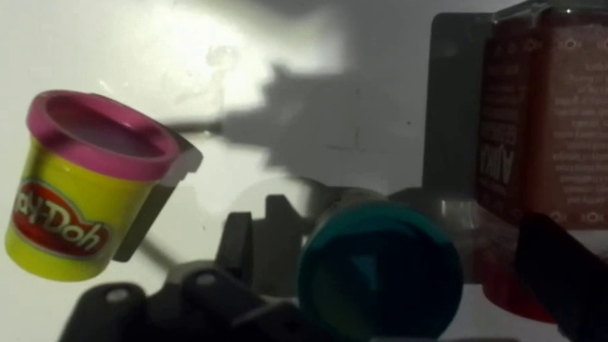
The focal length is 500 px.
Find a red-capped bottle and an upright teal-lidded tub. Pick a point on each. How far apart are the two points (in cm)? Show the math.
Red-capped bottle: pixel (575, 132), depth: about 15.4 cm
Upright teal-lidded tub: pixel (379, 267), depth: about 15.6 cm
Offset in the image plane: about 7.4 cm
Depth offset = 15.6 - 15.4 = 0.2 cm
Distance = sqrt(offset in the image plane^2 + depth offset^2) = sqrt(7.4^2 + 0.2^2) = 7.4 cm
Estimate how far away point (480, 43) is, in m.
0.192
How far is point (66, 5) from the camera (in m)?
0.191
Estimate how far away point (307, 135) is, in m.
0.200
